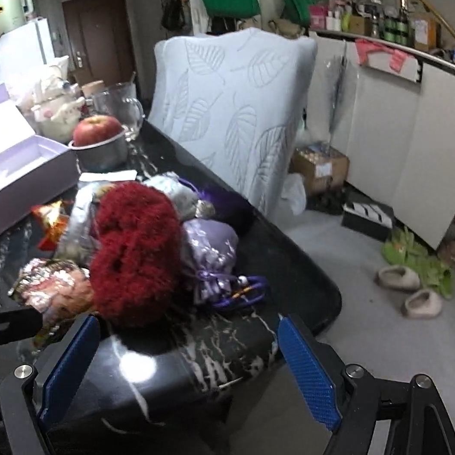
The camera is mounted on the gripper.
Moving the fluffy dark red yarn ball over to the lilac box at pixel x=1, y=169 requires a horizontal shift in the frame to the left.
The horizontal direction the lilac box at pixel x=1, y=169 must move in the image to reach the apple is right.
Horizontal centring requires the white fridge at pixel x=26, y=48 to move toward the right.
Vertical direction of the fluffy dark red yarn ball from the lilac box at pixel x=1, y=169 in the frame: down
The vertical direction in the picture that takes the white fridge at pixel x=26, y=48 to the fluffy dark red yarn ball is down.
The way the apple must go, vertically in the frame, to land at the fluffy dark red yarn ball is down.
the depth move for the fluffy dark red yarn ball to reach the lilac box at pixel x=1, y=169, relative to the camera, is farther
